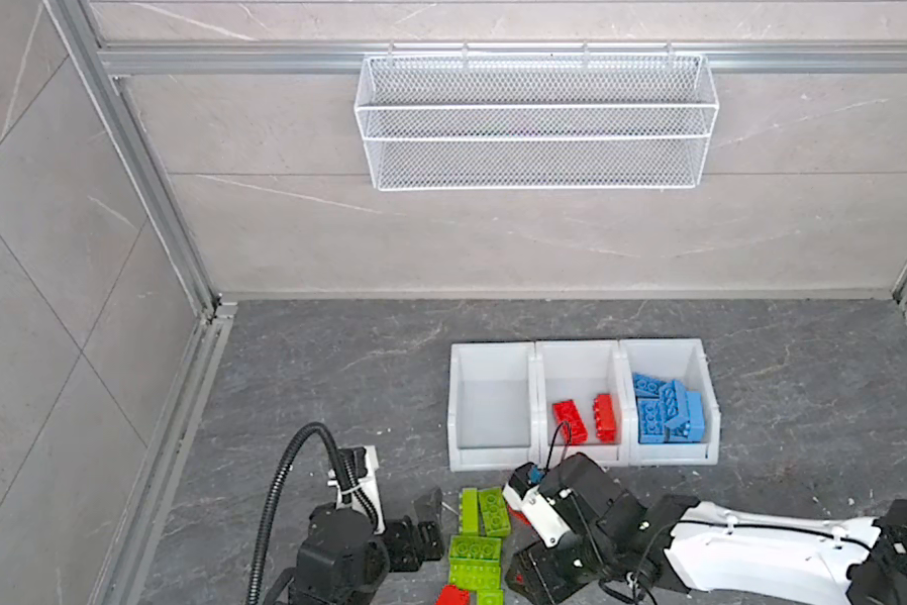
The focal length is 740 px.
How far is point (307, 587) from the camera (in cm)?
64.6
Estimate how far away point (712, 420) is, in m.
0.995
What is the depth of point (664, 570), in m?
0.651
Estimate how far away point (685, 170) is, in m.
0.982
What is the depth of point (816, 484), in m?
1.011
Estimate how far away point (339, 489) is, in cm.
72.0
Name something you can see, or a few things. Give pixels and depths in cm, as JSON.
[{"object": "red brick under arch", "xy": [605, 407], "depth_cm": 105.4}, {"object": "blue brick", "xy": [665, 410], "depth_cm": 102.2}, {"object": "green brick", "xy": [461, 548], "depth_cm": 92.7}, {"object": "small red square brick", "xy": [450, 602], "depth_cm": 88.9}, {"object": "red brick", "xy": [573, 426], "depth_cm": 104.9}, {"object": "green brick", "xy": [469, 499], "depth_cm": 95.6}]
